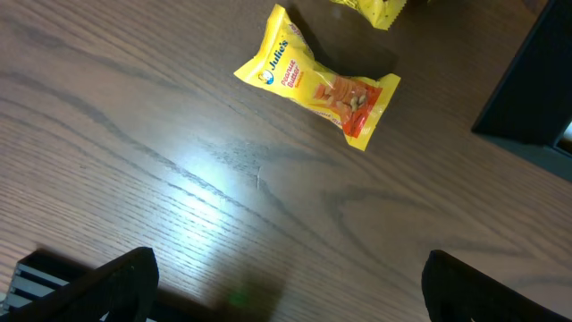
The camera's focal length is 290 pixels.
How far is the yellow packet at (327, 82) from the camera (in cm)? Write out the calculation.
True size ≈ 10.9 cm
Edges: (262, 44), (381, 115)
Size in the image = √((381 - 262)² + (115 - 44)²) = 139 px
Distance from the camera = focal length · true size / size in the image = 290 · 10.9 / 139 = 22.7 cm
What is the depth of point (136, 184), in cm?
26.7
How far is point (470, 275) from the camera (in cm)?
7.4
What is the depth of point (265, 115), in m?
0.257
